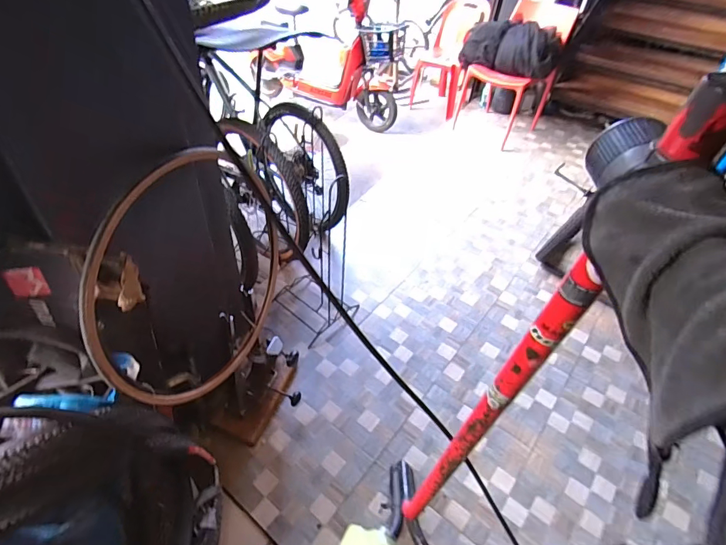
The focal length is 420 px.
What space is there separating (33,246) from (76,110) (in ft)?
0.931

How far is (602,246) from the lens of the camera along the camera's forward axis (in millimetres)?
364

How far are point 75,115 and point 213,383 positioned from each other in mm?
759

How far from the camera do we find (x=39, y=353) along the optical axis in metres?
0.865

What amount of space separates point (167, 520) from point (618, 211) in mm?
1156

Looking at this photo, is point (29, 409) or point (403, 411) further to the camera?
point (403, 411)

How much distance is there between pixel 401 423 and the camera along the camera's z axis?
5.126 ft

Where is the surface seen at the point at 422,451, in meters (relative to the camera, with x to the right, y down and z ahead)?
(0.202, 0.627, 1.500)

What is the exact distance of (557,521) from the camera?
1429mm

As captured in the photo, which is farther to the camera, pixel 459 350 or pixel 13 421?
pixel 459 350

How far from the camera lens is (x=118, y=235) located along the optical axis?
2.670ft

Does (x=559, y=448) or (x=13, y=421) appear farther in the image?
(x=559, y=448)

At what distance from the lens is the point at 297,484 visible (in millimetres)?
1378

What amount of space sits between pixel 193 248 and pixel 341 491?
35.91 inches

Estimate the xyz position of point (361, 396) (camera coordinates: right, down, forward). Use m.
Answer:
(-0.012, 0.475, 1.614)

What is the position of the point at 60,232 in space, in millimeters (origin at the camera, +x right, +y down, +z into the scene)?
(-622, -82, 804)

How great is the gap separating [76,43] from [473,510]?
63.51 inches

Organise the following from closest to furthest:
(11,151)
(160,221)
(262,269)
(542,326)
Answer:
(542,326), (11,151), (160,221), (262,269)

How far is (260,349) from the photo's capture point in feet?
4.721

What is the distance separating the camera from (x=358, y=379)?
65.18 inches

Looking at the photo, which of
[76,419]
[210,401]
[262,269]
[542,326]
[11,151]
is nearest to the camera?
[542,326]

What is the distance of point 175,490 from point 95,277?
0.616 meters

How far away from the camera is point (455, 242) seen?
2.368 m
